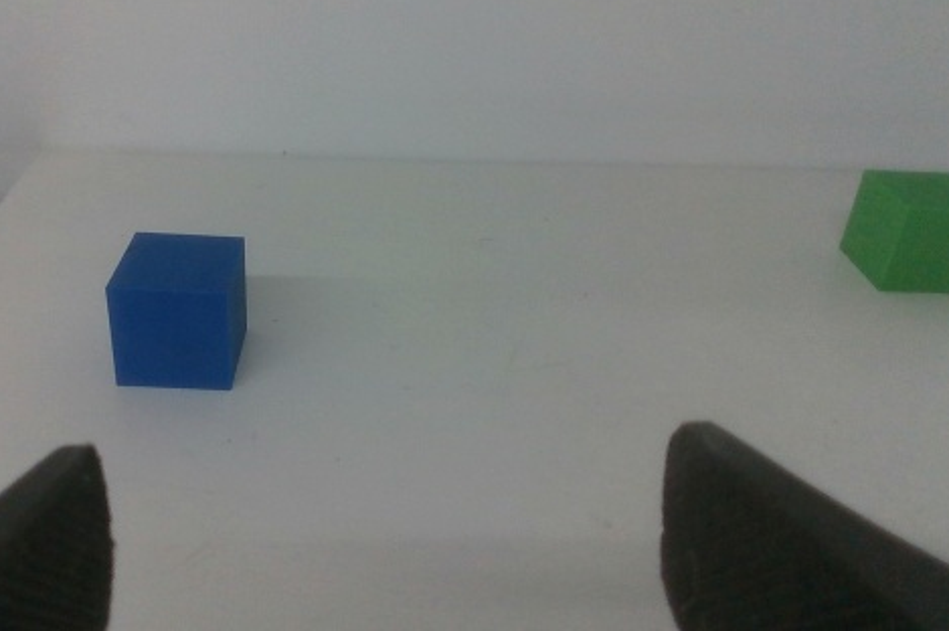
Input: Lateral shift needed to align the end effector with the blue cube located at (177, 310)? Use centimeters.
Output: left: 8.3 centimeters
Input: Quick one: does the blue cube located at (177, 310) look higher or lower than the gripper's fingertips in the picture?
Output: higher
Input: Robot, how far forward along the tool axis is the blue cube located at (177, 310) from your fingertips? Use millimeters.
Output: 255 millimeters
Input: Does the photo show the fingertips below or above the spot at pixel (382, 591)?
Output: above
